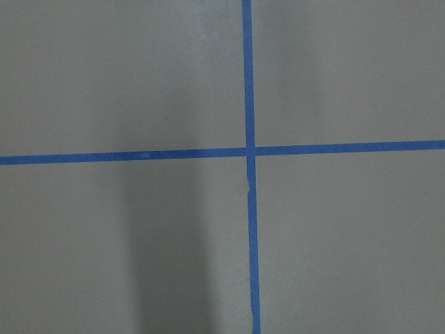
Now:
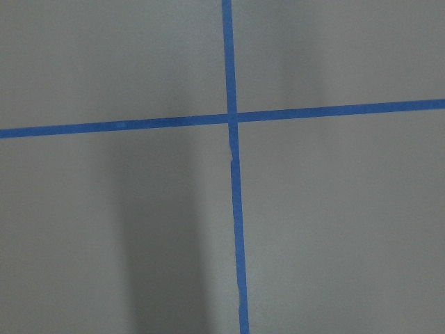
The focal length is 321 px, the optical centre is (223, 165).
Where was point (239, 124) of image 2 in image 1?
[257, 157]
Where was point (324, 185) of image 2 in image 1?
[335, 217]
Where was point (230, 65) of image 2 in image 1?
[249, 103]
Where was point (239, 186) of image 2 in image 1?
[255, 216]
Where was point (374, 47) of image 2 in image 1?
[383, 90]
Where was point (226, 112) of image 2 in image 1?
[244, 146]
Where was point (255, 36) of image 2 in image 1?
[273, 77]
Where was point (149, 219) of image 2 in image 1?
[169, 244]
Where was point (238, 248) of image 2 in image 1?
[252, 275]
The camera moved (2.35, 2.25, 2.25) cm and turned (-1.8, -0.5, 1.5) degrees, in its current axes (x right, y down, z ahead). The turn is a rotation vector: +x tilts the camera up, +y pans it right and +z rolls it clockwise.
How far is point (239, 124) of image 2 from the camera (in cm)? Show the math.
In image 1: (257, 157)
Lens distortion: small
Without the rotation = (257, 157) rotated by (1.8, 0.5, -1.5) degrees = (260, 146)
Shift in y = 146 - 124 = 22 px
Pixels from centre = 146 - 165 = -19 px
Depth = (focal length · move down - pixels from centre · move ahead) / shift = (321 · 2.25 - (-19) · 2.25) / 22 = (722.25 - (-42.75)) / 22 = 765 / 22 = 34.8 cm
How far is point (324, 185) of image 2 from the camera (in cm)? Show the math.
In image 1: (335, 217)
Lens distortion: small
Without the rotation = (335, 217) rotated by (1.8, 0.5, -1.5) degrees = (339, 204)
Shift in y = 204 - 185 = 19 px
Pixels from centre = 204 - 165 = 39 px
Depth = (focal length · move down - pixels from centre · move ahead) / shift = (321 · 2.25 - 39 · 2.25) / 19 = (722.25 - 87.75) / 19 = 634.5 / 19 = 33.4 cm
